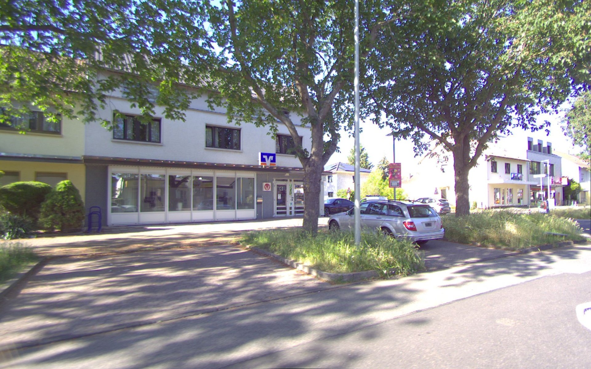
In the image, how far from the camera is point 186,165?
15.4 meters

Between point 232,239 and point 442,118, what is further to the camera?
point 442,118

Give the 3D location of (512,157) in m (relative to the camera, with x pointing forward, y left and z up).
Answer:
(39.78, -28.23, 3.73)

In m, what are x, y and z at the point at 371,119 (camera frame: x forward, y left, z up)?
(13.80, -3.34, 2.93)

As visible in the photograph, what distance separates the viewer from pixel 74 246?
343 inches

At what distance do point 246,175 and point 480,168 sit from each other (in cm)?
2998

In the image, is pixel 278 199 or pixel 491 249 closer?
pixel 491 249

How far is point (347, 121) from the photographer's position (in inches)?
487

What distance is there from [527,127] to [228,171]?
14693mm

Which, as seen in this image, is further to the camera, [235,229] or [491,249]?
[235,229]

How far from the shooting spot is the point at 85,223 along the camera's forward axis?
14.1 m

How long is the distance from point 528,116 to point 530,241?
583 centimetres

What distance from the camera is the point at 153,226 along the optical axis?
13748mm

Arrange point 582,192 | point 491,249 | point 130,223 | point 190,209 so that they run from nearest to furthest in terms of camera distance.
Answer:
point 491,249, point 130,223, point 190,209, point 582,192

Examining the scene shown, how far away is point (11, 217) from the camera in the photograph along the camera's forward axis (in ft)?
35.5

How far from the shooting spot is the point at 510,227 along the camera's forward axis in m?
9.78

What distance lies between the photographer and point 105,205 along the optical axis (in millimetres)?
14187

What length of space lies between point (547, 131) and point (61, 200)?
19.5 meters

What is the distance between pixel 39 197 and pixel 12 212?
1.04 m

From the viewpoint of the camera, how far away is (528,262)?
7.12 m

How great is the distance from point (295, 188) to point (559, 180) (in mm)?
48292

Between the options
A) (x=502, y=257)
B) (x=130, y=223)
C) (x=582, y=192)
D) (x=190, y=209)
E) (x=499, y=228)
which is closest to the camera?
(x=502, y=257)

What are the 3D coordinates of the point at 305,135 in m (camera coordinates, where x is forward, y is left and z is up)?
(21.20, -0.54, 3.43)
